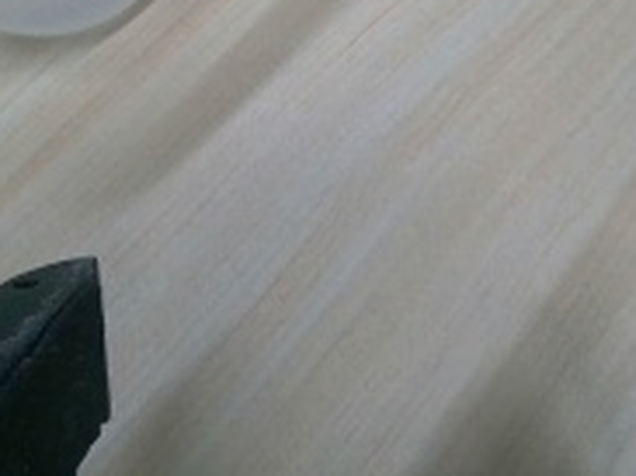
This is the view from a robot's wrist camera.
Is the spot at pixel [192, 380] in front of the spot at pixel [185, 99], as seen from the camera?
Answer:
Yes
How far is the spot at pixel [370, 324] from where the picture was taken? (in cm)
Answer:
12.6 centimeters
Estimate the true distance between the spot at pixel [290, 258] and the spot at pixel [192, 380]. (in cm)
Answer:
2.6 centimeters
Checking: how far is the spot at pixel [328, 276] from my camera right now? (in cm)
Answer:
12.9 centimeters
